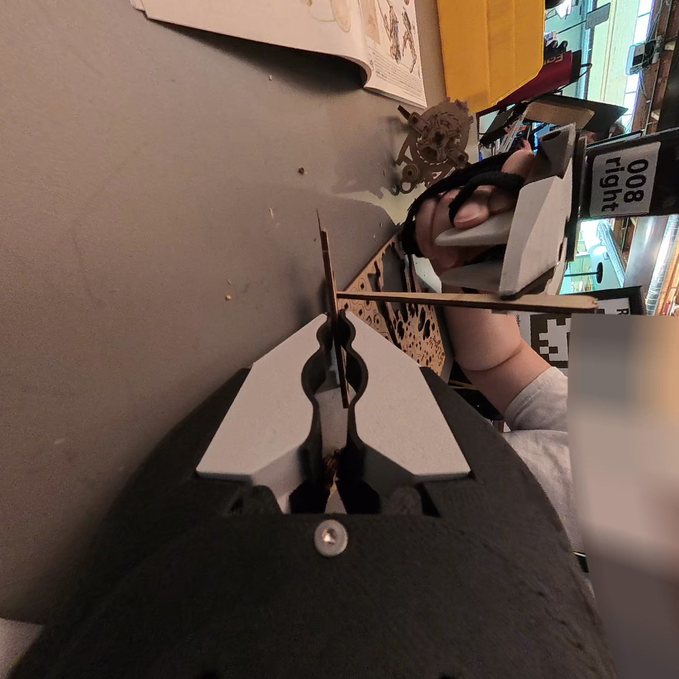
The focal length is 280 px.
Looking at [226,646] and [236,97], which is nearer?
[226,646]

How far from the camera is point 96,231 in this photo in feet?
0.235

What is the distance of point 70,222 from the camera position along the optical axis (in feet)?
0.221

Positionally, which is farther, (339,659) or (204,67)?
(204,67)

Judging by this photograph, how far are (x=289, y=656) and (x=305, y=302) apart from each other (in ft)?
0.390

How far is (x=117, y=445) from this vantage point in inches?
2.98

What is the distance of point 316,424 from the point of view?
7.5cm

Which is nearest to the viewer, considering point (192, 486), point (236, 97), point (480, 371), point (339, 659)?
point (339, 659)

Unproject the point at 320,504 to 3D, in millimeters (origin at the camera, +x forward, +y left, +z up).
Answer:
(147, 10, -85)

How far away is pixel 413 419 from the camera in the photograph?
0.077m

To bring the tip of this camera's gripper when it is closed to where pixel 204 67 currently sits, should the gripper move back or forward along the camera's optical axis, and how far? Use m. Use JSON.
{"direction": "back", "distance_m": 0.058}

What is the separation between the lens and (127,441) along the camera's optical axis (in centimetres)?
7.8

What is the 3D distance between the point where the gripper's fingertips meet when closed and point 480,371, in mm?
363

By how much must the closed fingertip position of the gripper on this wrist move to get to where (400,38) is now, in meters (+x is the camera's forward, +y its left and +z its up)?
(0.083, -0.051, 0.234)

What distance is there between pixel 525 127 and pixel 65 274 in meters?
2.209

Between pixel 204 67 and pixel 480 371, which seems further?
pixel 480 371

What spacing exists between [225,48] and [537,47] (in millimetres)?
386

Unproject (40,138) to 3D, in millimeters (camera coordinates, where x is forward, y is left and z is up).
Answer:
(63, 66, 45)

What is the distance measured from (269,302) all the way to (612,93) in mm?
7213

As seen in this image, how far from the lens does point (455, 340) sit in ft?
1.363

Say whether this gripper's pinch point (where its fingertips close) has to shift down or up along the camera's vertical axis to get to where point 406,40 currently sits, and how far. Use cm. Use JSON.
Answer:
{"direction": "up", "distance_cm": 24.3}

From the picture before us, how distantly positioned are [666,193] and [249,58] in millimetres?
234

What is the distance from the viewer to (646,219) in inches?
194.28

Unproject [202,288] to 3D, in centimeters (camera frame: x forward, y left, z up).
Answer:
(9.5, 4.6, 1.7)

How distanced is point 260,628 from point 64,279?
0.265 ft

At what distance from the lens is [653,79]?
418.6 cm

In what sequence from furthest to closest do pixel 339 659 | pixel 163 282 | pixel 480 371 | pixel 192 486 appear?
1. pixel 480 371
2. pixel 163 282
3. pixel 192 486
4. pixel 339 659
